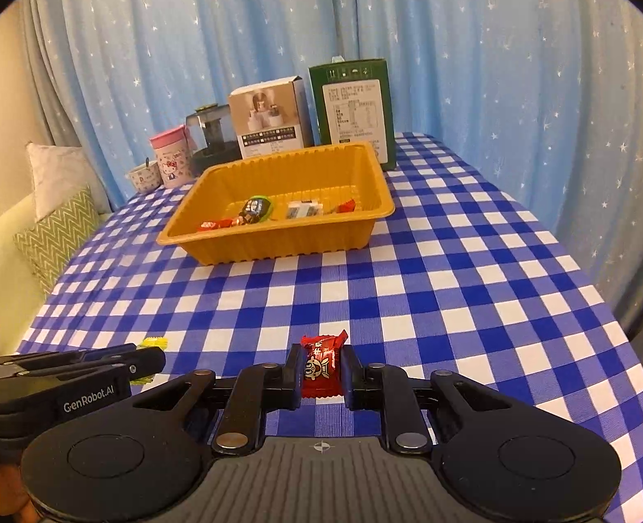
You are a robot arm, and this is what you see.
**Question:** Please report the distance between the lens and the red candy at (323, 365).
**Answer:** About 130 millimetres.

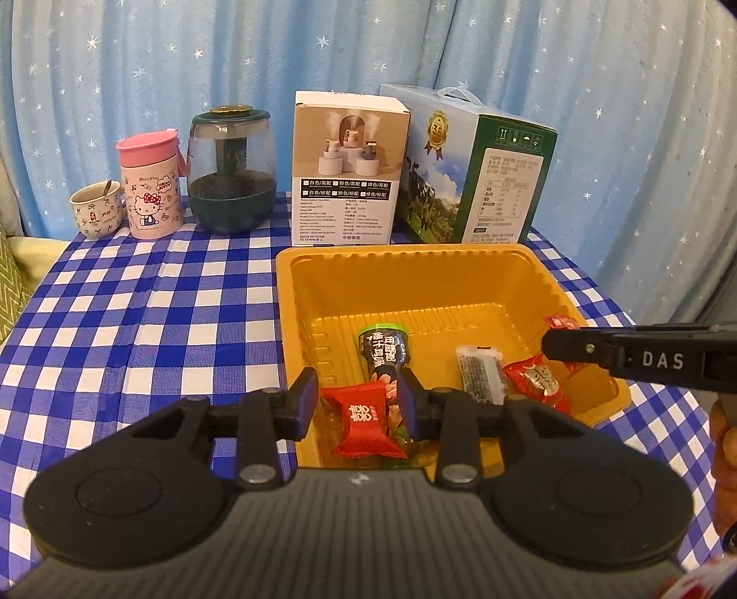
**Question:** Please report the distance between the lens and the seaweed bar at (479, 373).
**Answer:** About 275 millimetres.

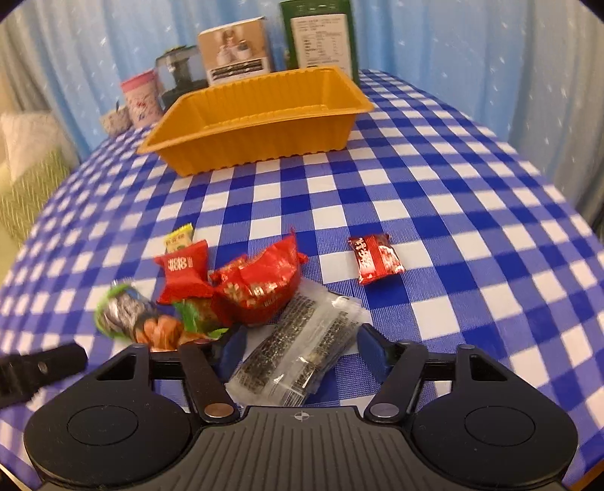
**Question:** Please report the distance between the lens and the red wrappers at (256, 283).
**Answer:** About 160 millimetres.

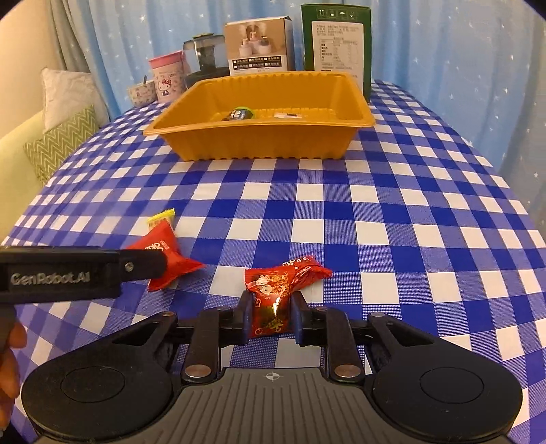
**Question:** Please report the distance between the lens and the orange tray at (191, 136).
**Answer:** About 279 millimetres.

